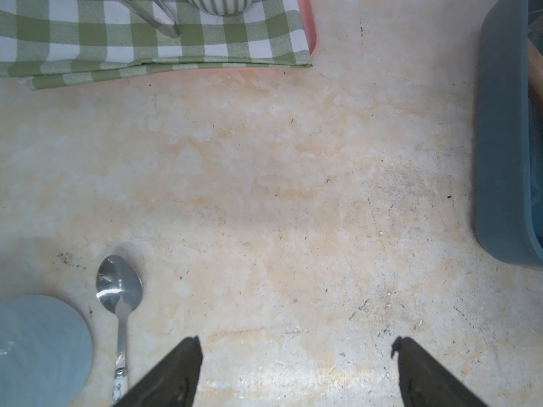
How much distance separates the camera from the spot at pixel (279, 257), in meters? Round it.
Roughly 0.23 m.
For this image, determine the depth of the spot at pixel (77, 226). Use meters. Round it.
Roughly 0.23 m.
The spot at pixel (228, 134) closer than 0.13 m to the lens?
Nope.
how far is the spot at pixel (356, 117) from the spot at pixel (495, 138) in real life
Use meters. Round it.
Roughly 0.15 m.
